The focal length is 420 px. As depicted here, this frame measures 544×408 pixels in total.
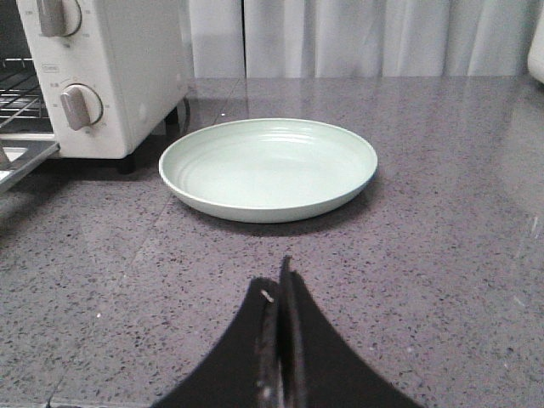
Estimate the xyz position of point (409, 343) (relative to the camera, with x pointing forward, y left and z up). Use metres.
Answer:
(0.228, -0.076, -0.081)

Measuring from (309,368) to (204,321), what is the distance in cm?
18.6

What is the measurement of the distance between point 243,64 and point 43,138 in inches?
16.60

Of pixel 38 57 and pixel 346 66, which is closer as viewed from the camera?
pixel 38 57

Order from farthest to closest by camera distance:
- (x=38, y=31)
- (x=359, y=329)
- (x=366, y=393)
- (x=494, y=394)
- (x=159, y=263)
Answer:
(x=38, y=31)
(x=159, y=263)
(x=359, y=329)
(x=494, y=394)
(x=366, y=393)

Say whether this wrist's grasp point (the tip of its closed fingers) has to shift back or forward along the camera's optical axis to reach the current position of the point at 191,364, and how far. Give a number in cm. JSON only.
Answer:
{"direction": "forward", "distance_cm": 10.3}

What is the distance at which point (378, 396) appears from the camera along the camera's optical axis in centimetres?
6.3

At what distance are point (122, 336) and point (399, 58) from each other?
0.639 metres

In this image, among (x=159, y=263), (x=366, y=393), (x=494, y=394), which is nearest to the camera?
(x=366, y=393)

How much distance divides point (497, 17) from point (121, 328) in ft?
2.329

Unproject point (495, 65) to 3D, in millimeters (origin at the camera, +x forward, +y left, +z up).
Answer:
(705, -378, 215)

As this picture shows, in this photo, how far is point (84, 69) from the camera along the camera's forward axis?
1.140 ft

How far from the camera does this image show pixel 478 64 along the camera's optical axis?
70.5 cm

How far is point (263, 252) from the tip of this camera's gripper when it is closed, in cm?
18.6

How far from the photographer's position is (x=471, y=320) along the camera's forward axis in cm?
24.2

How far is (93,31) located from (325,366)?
13.33 inches

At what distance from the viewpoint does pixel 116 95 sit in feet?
1.188

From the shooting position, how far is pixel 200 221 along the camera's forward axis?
13.42 inches

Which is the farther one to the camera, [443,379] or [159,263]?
[159,263]

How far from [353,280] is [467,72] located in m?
0.588

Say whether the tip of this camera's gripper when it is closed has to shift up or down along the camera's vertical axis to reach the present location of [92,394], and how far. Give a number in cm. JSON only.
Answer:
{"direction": "down", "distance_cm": 6.6}

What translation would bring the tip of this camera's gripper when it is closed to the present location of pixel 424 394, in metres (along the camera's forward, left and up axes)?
(0.085, -0.071, -0.064)

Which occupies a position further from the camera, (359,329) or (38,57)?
(38,57)

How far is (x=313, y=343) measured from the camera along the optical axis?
79 mm

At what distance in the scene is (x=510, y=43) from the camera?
0.685 metres

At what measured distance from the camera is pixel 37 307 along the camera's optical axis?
0.853 feet

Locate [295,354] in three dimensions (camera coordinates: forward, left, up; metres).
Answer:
(0.076, -0.005, -0.029)
